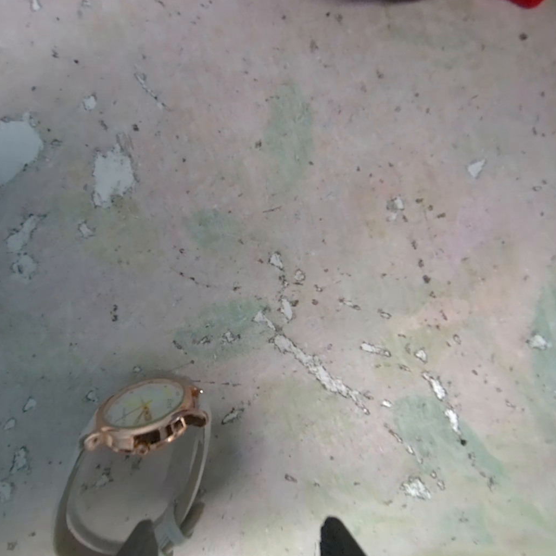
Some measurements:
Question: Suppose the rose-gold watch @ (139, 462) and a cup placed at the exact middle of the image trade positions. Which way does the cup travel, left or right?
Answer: left

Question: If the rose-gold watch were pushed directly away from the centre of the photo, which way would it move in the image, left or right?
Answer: left

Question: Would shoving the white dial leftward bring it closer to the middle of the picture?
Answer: no

